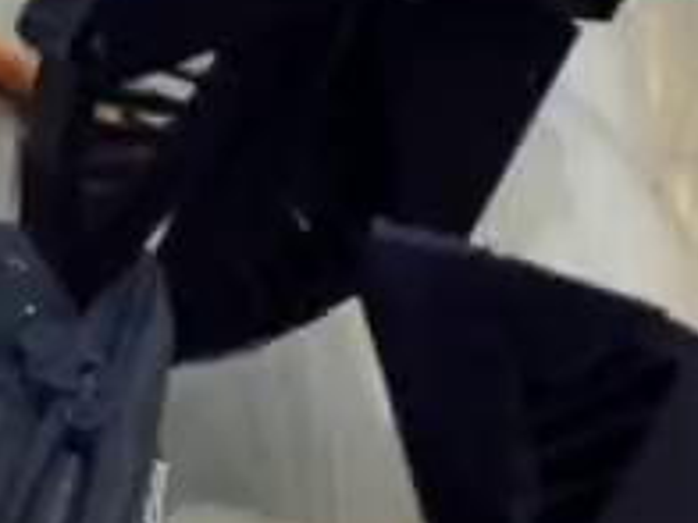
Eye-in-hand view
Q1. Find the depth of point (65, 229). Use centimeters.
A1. Around 22.9 centimeters

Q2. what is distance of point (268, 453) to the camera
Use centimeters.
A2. Around 34.0 centimeters

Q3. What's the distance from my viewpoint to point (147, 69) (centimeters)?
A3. Around 21.2 centimeters

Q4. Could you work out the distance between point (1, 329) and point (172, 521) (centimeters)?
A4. Around 11.2 centimeters

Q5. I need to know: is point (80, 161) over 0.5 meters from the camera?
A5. No

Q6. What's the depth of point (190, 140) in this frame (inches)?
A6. Around 9.1 inches

